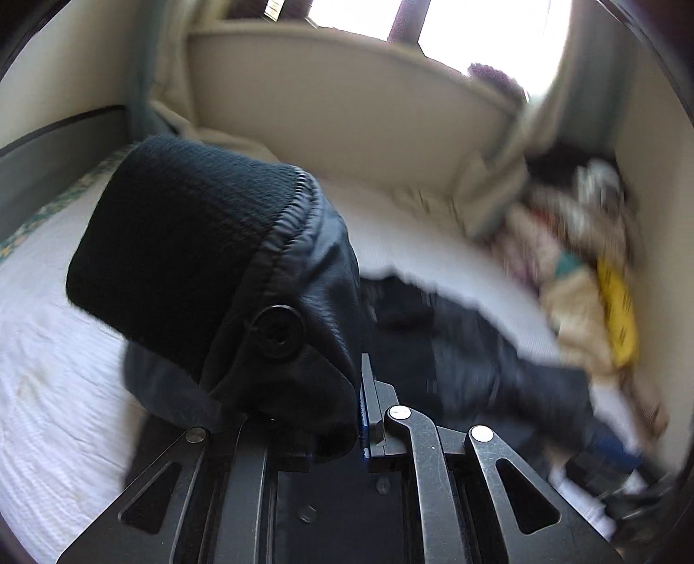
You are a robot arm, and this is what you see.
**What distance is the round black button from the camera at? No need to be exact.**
2 inches

